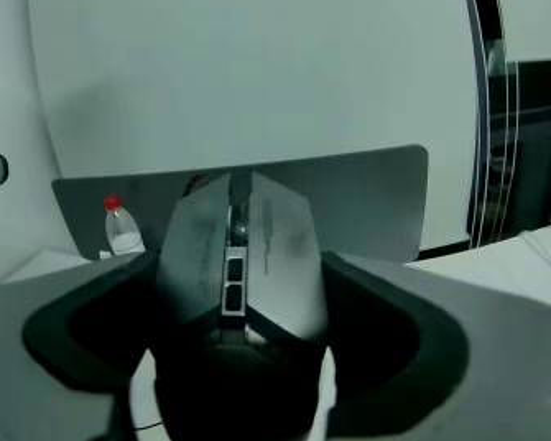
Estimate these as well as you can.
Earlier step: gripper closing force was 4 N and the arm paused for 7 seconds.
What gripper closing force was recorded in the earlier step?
The gripper closing force was 4 N.
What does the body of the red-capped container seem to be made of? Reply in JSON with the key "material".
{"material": "plastic"}
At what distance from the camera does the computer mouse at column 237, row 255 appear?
Looks like 108 mm.
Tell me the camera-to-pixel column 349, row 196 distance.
Approximately 407 mm.
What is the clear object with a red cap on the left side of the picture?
It is a bottle.
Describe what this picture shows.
A grey and black device with a central strip of buttons fills the foreground, with a dark panel, a small container and a pale wall behind it.
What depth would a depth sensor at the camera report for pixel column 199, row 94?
496 mm or so.
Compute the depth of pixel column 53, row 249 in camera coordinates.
676 mm, roughly.
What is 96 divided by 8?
96 divided by 8 is 12.
